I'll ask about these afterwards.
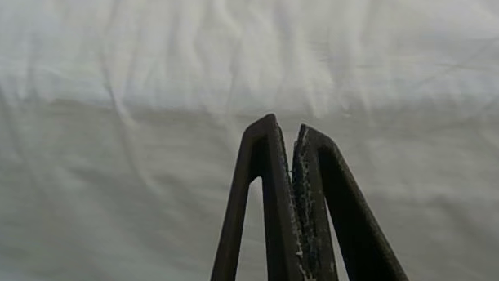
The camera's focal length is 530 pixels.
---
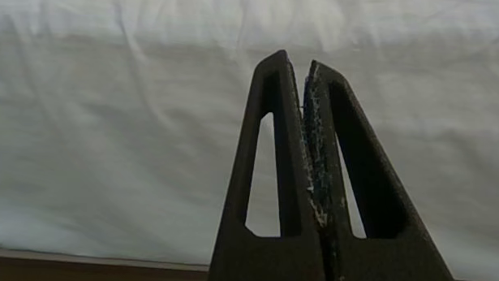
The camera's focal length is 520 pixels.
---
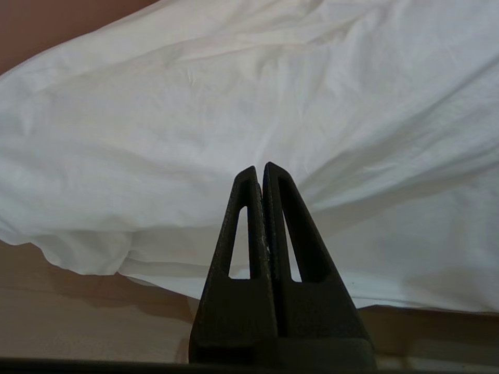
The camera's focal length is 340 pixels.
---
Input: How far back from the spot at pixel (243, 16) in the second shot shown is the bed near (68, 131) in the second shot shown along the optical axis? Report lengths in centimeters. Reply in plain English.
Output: Measured from the camera, the bed near (68, 131) in the second shot shown sits behind the spot at pixel (243, 16) in the second shot shown by 5.9 cm.
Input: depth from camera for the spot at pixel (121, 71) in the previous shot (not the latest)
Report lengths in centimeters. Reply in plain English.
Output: Relative to the camera, the spot at pixel (121, 71) in the previous shot (not the latest) sits at a depth of 34.0 cm.
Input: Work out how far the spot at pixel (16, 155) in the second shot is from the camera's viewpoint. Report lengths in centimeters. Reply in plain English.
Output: From the lens, the spot at pixel (16, 155) in the second shot is about 40.1 cm away.
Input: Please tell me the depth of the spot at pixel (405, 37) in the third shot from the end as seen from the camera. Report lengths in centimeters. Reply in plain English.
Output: The spot at pixel (405, 37) in the third shot from the end appears at a camera distance of 31.9 cm.
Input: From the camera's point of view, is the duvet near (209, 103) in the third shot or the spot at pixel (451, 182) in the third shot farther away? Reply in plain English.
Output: Ranking the spot at pixel (451, 182) in the third shot and the duvet near (209, 103) in the third shot by depth, the farther comes out as the spot at pixel (451, 182) in the third shot.
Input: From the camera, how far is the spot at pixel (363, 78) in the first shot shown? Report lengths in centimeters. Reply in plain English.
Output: The camera sees the spot at pixel (363, 78) in the first shot shown at a depth of 31.4 cm.
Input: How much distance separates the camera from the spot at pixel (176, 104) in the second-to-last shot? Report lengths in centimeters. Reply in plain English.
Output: The spot at pixel (176, 104) in the second-to-last shot sits 34.5 cm from the camera.
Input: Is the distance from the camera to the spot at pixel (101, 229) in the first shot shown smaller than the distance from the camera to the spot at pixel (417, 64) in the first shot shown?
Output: no
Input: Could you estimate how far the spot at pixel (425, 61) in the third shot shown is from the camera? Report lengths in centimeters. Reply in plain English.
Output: The depth of the spot at pixel (425, 61) in the third shot shown is 31.8 cm.
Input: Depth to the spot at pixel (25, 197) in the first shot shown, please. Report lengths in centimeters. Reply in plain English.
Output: The z-distance from the camera to the spot at pixel (25, 197) in the first shot shown is 37.5 cm.
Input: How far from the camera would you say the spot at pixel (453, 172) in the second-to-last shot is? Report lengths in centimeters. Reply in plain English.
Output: Looking through the camera, the spot at pixel (453, 172) in the second-to-last shot is about 34.7 cm away.
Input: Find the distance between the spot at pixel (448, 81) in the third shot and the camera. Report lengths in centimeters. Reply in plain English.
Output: The image puts the spot at pixel (448, 81) in the third shot at a depth of 31.1 cm.
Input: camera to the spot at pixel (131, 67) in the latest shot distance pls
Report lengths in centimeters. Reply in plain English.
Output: By my estimate, the spot at pixel (131, 67) in the latest shot is 37.2 cm from the camera.
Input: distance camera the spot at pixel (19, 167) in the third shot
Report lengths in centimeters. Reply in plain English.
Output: The camera sees the spot at pixel (19, 167) in the third shot at a depth of 34.4 cm.
